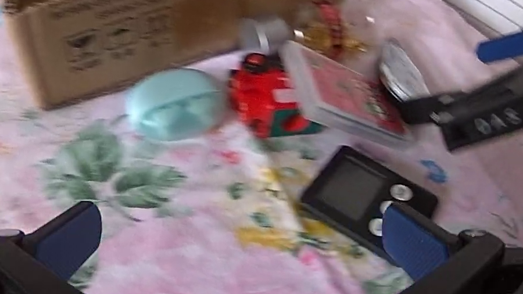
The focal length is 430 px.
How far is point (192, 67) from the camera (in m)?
0.30
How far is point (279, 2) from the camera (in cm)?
30.7
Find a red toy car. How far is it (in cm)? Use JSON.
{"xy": [268, 94], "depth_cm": 25.4}
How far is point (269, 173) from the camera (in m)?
0.25
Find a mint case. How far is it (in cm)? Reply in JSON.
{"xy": [175, 106], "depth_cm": 25.2}
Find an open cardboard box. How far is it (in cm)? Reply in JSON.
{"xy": [189, 4], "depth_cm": 26.9}
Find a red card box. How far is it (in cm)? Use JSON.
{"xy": [349, 97], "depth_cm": 24.6}
